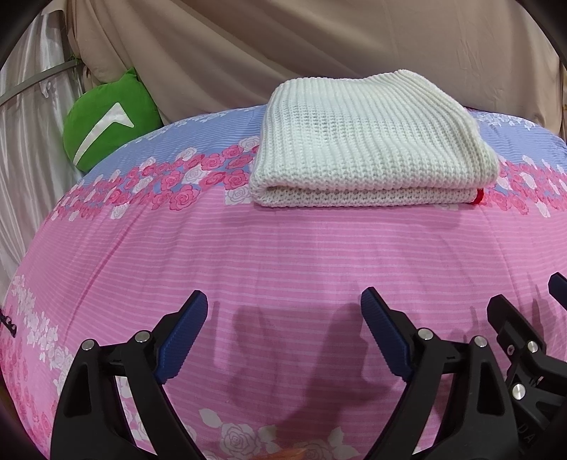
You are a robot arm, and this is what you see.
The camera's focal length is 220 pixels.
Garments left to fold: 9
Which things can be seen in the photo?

Folded white knitwear, floral sheet, green cushion-like item, draped fabric, black gripper parts

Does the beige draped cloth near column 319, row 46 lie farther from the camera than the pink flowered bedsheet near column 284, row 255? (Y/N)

Y

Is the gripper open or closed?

The gripper is open.

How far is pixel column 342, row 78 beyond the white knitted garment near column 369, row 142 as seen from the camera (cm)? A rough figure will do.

22 centimeters, approximately.

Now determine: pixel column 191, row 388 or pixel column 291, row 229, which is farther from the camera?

Pixel column 291, row 229 is more distant.

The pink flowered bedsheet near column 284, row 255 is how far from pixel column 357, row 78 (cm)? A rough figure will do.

roughly 44 centimeters

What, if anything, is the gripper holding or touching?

Nothing visible

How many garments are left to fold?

There are 9 garments left to fold.

